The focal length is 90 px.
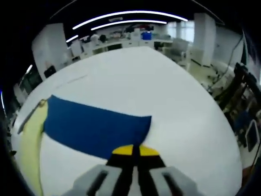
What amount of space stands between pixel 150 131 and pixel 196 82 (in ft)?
0.782

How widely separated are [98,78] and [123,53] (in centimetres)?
38.8

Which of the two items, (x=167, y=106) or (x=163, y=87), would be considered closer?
(x=167, y=106)

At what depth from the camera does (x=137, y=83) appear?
240 millimetres

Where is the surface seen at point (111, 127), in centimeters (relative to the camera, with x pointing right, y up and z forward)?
(-4.1, -4.1, 14.7)

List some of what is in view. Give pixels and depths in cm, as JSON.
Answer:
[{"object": "blue sleeve", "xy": [95, 126], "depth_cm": 15.0}]

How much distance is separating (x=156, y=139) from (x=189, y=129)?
2.58 inches

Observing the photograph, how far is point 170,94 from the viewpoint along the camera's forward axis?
0.642ft

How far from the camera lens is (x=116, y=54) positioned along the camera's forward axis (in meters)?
0.568

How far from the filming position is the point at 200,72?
2.160 meters

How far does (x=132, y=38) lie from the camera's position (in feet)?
5.818

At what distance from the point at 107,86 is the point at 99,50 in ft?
8.972

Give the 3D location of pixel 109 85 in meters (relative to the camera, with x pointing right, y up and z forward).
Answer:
(-0.075, 0.059, 0.249)

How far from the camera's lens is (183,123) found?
0.454ft

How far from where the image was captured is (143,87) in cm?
22.4

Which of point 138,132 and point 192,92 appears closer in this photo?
point 138,132

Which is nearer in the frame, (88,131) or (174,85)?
(88,131)

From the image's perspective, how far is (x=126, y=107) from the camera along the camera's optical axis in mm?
181
